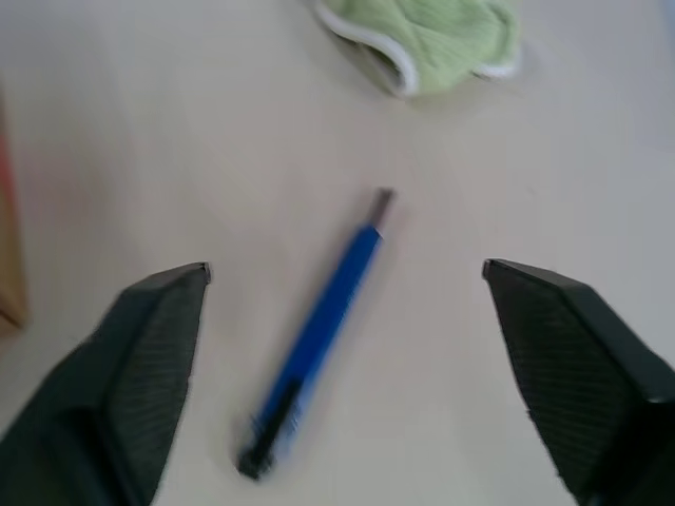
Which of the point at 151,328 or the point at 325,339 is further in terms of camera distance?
the point at 325,339

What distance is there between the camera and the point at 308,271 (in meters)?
0.19

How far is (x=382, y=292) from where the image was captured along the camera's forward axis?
194 millimetres

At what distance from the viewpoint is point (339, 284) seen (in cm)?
18.7

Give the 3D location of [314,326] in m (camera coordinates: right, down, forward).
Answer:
(-0.007, 0.031, 0.176)

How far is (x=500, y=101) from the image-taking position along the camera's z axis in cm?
29.9

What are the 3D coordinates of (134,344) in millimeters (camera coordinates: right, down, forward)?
(-30, 14, 63)

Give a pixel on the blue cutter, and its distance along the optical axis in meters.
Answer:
(315,336), 0.173 meters

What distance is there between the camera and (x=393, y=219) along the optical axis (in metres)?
0.22

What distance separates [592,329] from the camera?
66 mm

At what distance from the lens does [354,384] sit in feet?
0.56

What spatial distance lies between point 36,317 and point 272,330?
0.298 feet

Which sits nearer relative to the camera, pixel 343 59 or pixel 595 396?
pixel 595 396

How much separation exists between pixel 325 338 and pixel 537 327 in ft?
0.34

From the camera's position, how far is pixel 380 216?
0.21 meters

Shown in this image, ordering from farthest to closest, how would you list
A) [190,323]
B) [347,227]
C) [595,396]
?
1. [347,227]
2. [190,323]
3. [595,396]

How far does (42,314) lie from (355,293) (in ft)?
0.41

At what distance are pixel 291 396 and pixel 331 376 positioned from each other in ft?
0.07
